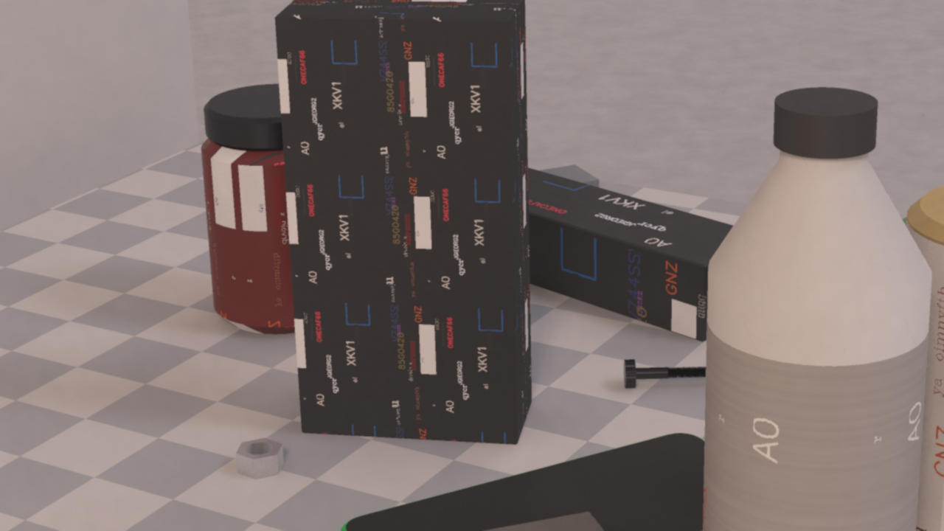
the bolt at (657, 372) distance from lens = 78.9 cm
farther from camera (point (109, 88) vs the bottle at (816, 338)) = Point (109, 88)
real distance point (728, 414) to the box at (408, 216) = 18.3 cm
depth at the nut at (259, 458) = 72.3 cm
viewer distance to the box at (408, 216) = 71.9 cm
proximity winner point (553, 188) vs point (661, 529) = Point (661, 529)
